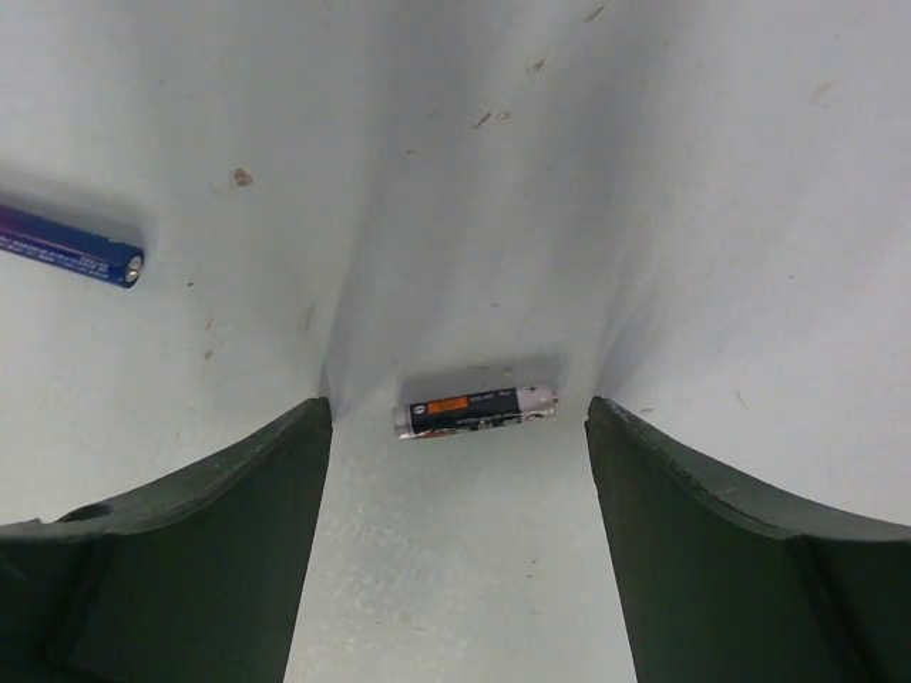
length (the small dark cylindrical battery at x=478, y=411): 4.3 centimetres.
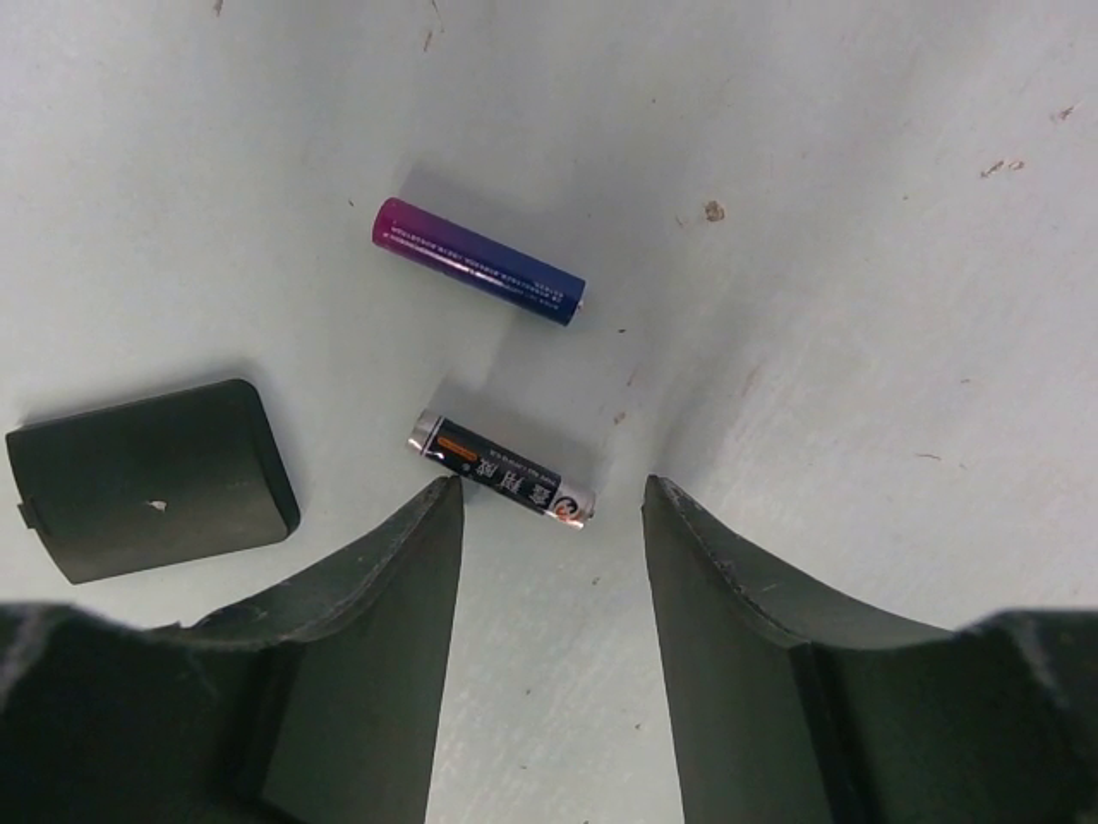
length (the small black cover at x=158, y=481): 5.7 centimetres.
